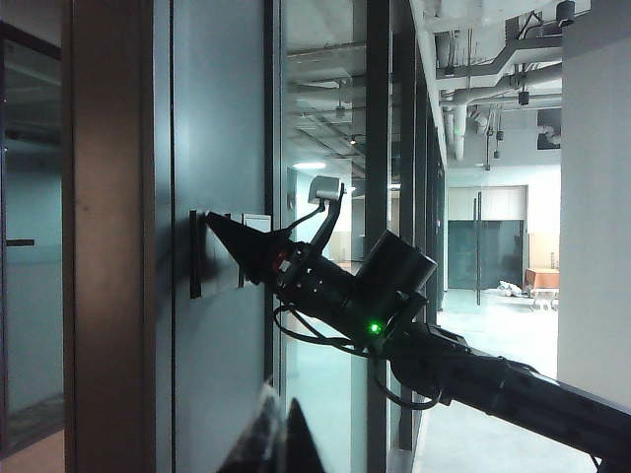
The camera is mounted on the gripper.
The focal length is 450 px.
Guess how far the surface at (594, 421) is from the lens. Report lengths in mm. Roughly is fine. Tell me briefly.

That's 400 mm.

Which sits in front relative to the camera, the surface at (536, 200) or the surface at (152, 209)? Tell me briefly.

The surface at (152, 209) is nearer.

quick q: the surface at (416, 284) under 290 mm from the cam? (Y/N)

N.

